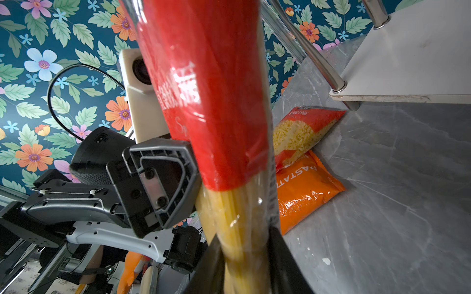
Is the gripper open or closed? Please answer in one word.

Closed

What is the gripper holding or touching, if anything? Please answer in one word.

Package

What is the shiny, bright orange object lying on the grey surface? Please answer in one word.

Pouch

What's the sideways correction so the jaws line up with the pack at pixel column 229, row 127? (Unit: centimetres)

0.5cm left

